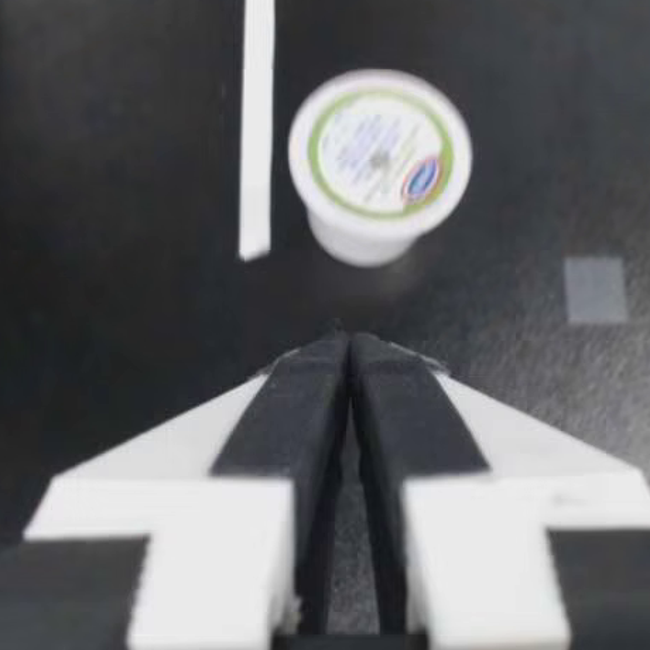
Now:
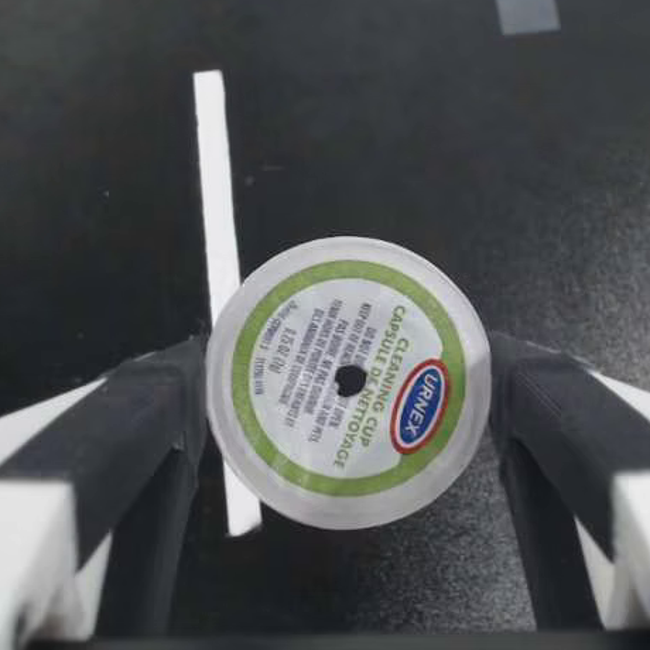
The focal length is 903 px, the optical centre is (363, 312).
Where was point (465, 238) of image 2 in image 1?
[480, 34]
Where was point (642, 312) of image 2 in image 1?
[628, 117]
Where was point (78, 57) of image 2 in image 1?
out of view
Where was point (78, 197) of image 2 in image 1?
out of view
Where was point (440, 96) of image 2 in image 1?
out of view
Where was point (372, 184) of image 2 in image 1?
out of view
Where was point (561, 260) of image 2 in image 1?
[562, 64]
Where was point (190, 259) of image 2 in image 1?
[231, 15]
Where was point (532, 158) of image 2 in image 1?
out of view
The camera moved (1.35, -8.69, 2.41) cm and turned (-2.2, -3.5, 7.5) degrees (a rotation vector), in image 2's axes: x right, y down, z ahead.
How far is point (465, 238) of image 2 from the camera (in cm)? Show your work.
Same point in image 1: (480, 34)
Lens distortion: small
Corrected for the turn = (480, 34) rotated by (2.2, 3.5, -7.5) degrees = (498, -24)
Shift in y = -24 - 238 = -262 px
Pixels from centre = -24 - 312 = -336 px
Depth = (focal length * move down - pixels from centre * move ahead) / shift = (903 * (-8.69) - (-336) * 2.41) / (-262) = (-7847.07 - (-809.76)) / (-262) = -7037.31 / (-262) = 26.9 cm
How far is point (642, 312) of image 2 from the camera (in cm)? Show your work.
Same point in image 1: (628, 117)
Lens distortion: small
Corrected for the turn = (628, 117) rotated by (2.2, 3.5, -7.5) degrees = (661, 39)
Shift in y = 39 - 312 = -273 px
Pixels from centre = 39 - 312 = -273 px
Depth = (focal length * move down - pixels from centre * move ahead) / shift = (903 * (-8.69) - (-273) * 2.41) / (-273) = (-7847.07 - (-657.93)) / (-273) = -7189.14 / (-273) = 26.3 cm
